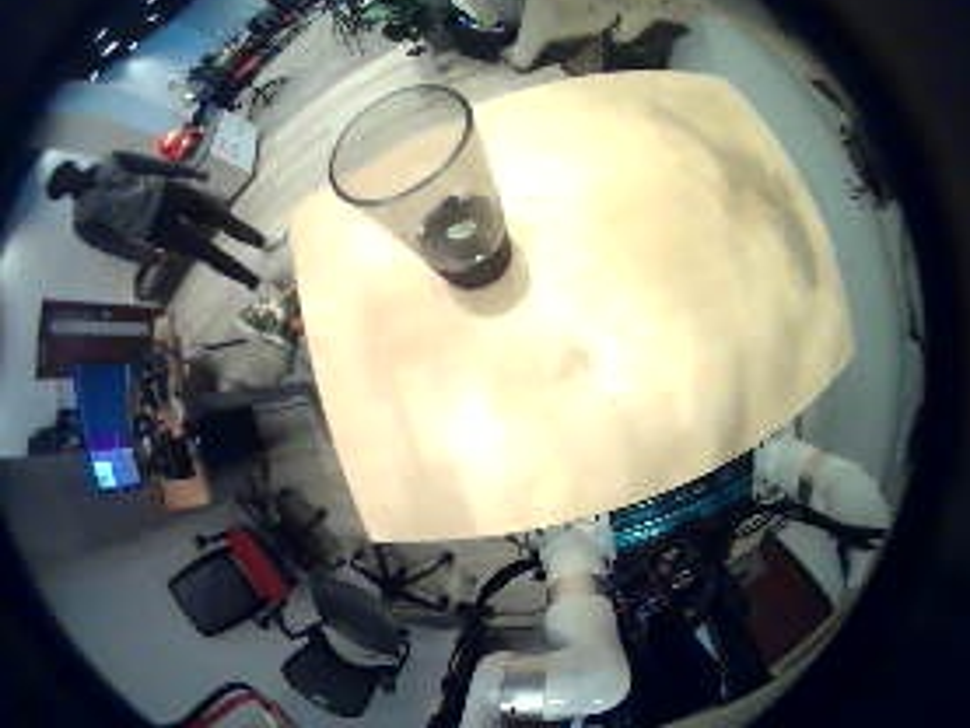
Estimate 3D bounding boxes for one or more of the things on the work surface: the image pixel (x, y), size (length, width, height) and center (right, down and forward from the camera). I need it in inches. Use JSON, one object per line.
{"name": "clear glass cup", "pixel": [414, 162], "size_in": [6.4, 4.7, 9.9], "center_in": [-1.7, -7.1, 10.4]}

